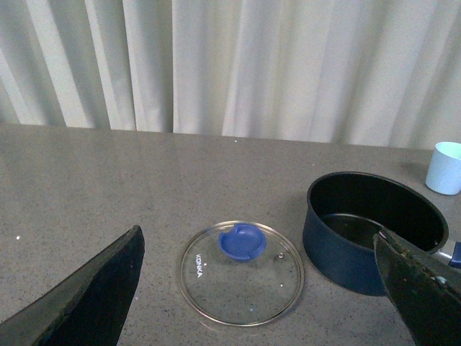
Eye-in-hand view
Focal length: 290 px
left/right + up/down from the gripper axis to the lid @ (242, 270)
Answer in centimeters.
Right by 0.8 centimeters, down by 23.0 centimeters.
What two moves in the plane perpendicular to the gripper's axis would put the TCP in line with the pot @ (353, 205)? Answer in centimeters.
Right by 19.3 centimeters, down by 20.3 centimeters.
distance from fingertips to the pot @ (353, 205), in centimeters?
41.3 centimeters.
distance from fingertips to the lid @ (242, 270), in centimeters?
29.9 centimeters.
